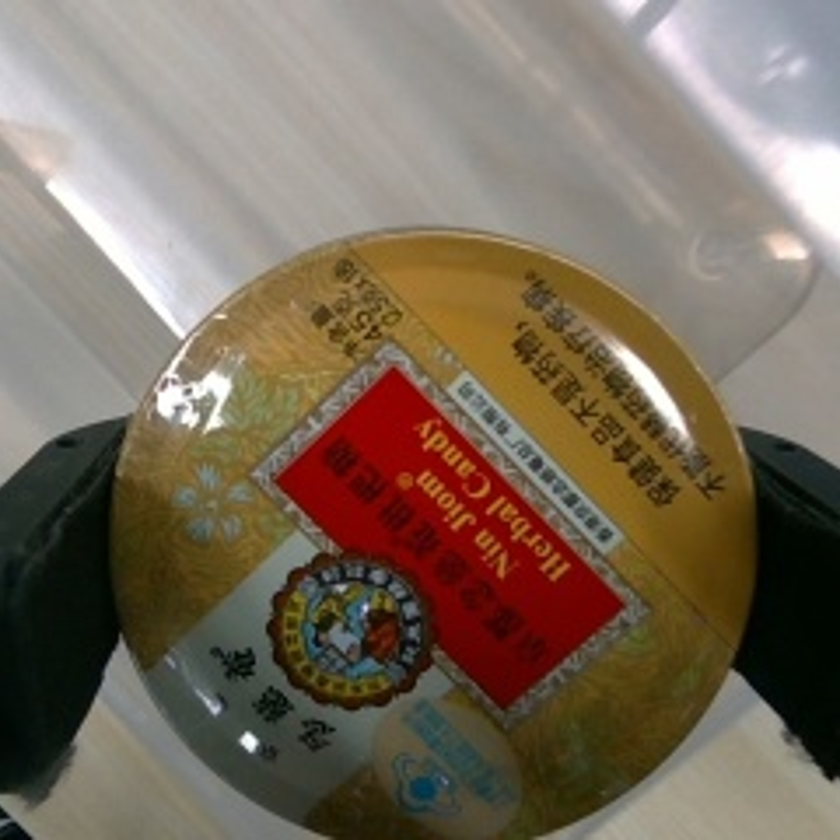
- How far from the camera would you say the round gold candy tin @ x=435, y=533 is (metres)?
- Approx. 0.078 m.
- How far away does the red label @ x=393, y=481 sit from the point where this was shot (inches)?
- Approx. 3.1 in.
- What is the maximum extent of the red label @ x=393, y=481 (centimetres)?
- Approx. 3.4 cm.
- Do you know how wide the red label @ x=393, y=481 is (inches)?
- Approx. 0.5 in.
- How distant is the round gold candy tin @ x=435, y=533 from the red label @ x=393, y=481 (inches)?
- Approx. 0.3 in.
